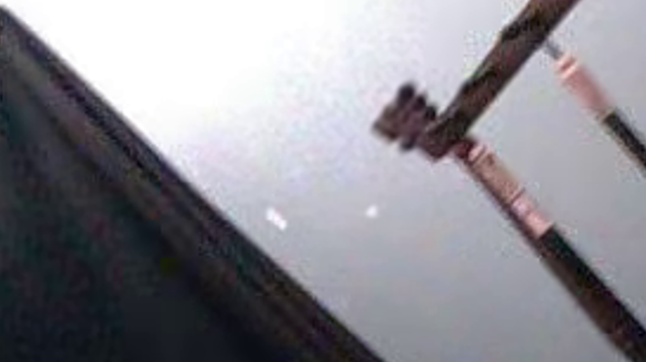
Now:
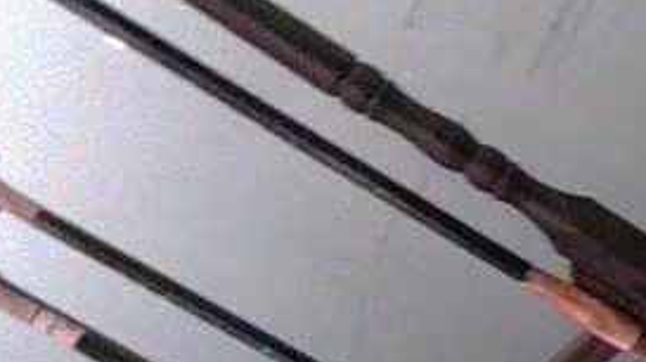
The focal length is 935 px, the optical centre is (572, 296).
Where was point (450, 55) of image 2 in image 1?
out of view
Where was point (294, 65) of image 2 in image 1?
out of view
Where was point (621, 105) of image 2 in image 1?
out of view
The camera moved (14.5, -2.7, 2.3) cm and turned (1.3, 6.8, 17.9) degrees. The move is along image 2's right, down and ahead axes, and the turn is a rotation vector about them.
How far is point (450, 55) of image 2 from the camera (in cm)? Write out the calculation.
In image 1: out of view, so can't triangulate
Depth by eye ≈ 44.9 cm
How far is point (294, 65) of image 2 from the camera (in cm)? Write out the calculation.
In image 1: out of view, so can't triangulate
Depth by eye ≈ 24.7 cm
